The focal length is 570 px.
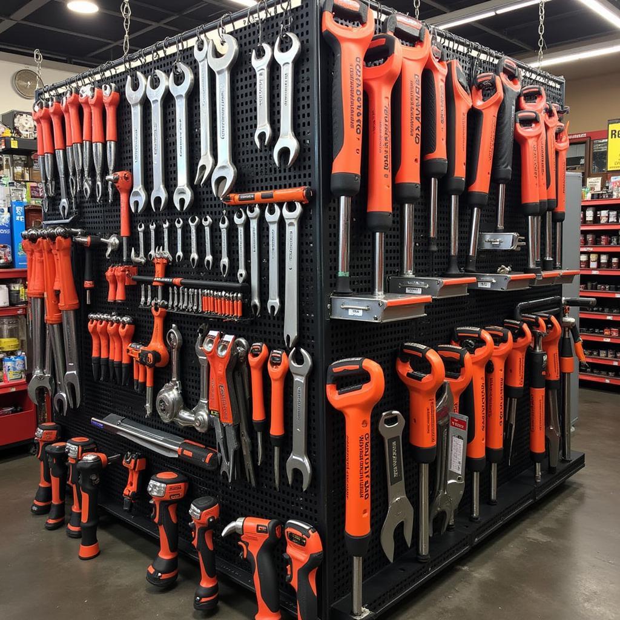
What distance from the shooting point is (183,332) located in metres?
2.55

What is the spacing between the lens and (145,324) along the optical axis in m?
2.74

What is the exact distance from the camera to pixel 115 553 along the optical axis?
2666 mm

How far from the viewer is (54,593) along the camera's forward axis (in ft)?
7.72

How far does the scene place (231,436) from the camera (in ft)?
7.32

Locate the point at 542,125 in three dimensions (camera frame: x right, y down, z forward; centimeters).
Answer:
(112, -89, 275)

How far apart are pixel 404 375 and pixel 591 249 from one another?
4.49 meters

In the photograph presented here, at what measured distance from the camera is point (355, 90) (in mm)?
1826

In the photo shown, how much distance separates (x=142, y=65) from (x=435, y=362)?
185 centimetres

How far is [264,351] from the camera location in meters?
2.13

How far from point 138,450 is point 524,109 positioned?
2.52 metres

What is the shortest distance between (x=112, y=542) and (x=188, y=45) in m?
2.30

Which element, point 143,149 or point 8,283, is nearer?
point 143,149

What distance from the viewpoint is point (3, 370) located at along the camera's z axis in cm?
392

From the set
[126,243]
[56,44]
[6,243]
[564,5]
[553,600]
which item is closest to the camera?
[553,600]

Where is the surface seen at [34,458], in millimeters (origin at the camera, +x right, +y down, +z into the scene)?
(-1920, 1033, 3986)

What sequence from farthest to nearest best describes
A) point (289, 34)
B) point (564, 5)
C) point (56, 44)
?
point (56, 44) > point (564, 5) > point (289, 34)

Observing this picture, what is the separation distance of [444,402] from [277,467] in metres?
0.75

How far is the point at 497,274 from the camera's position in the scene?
100 inches

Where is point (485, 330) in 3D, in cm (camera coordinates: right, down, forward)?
(80, 10, 262)

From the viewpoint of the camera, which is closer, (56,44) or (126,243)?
(126,243)

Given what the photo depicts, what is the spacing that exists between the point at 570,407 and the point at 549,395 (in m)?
0.29
